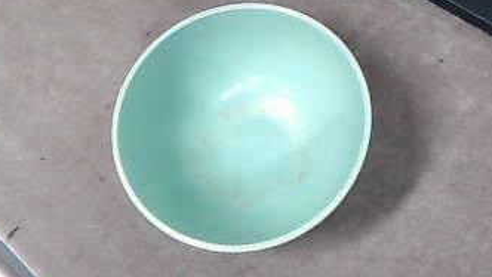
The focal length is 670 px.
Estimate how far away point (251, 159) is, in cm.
35.6
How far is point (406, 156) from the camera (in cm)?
33.5
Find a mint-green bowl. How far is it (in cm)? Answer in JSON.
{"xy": [240, 137], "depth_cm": 36.1}
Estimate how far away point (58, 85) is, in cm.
40.9
